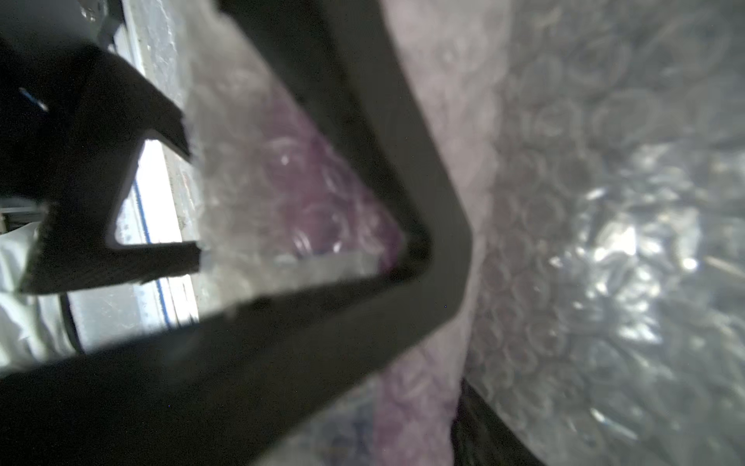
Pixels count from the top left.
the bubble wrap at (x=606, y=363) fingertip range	7.3 centimetres.
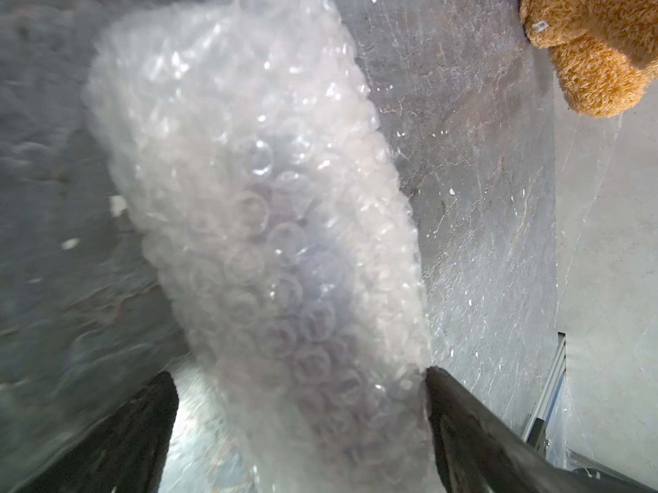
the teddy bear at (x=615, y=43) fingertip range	43.7 centimetres.
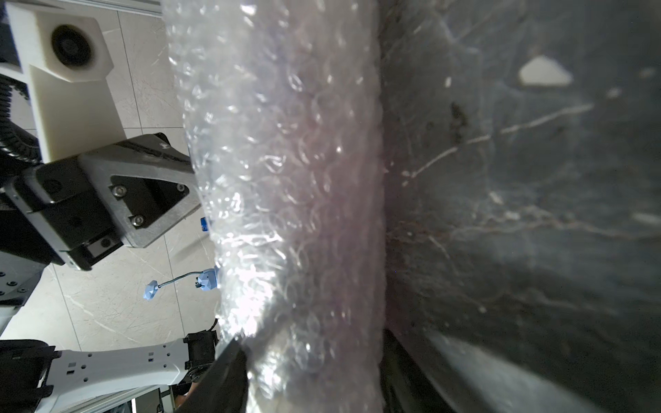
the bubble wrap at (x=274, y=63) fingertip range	9.3 centimetres.
